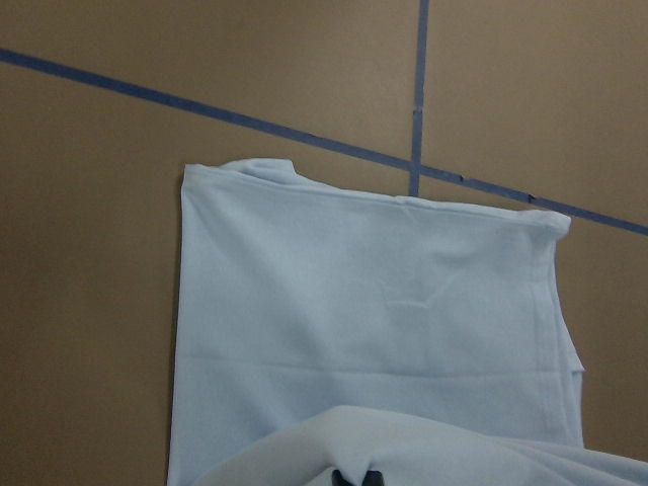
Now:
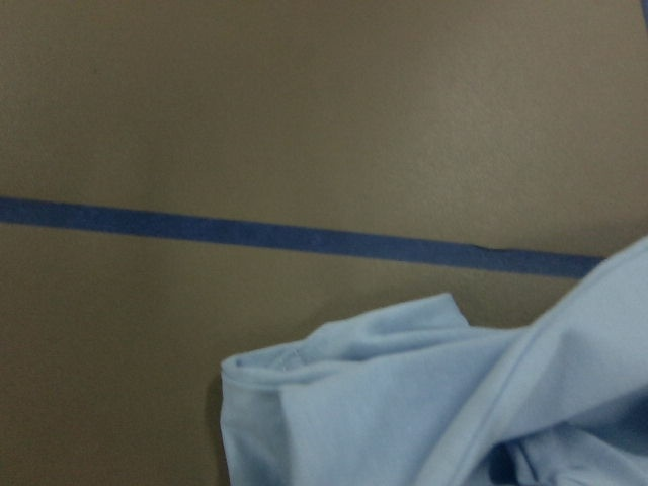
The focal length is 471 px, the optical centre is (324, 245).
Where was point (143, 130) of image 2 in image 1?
[154, 50]
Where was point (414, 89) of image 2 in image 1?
[294, 56]
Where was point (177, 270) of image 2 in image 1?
[169, 121]
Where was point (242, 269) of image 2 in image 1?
[200, 126]
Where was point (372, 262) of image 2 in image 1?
[261, 133]
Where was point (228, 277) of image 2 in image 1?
[193, 128]
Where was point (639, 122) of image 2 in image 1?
[401, 93]
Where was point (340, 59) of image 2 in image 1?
[259, 32]
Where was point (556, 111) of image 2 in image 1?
[362, 80]
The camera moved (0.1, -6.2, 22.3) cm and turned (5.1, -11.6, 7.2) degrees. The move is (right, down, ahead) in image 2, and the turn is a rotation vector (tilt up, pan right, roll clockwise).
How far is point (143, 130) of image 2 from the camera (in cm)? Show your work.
Same point in image 1: (154, 50)
Lens distortion: small
Corrected for the turn = (154, 50) rotated by (-5.1, 11.6, -7.2) degrees = (241, 121)
Shift in x = 241 - 143 = 98 px
Pixels from centre = 241 - 324 = -83 px
Depth = (focal length * move right - pixels from centre * move ahead) / shift = (471 * 0.1 - (-83) * 22.3) / 98 = (47.1 - (-1850.9)) / 98 = 1898 / 98 = 19.4 cm
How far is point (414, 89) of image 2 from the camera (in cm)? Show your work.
Same point in image 1: (294, 56)
Lens distortion: small
Corrected for the turn = (294, 56) rotated by (-5.1, 11.6, -7.2) degrees = (369, 102)
Shift in x = 369 - 414 = -45 px
Pixels from centre = 369 - 324 = 45 px
Depth = (focal length * move right - pixels from centre * move ahead) / shift = (471 * 0.1 - 45 * 22.3) / (-45) = (47.1 - 1003.5) / (-45) = -956.4 / (-45) = 21.3 cm
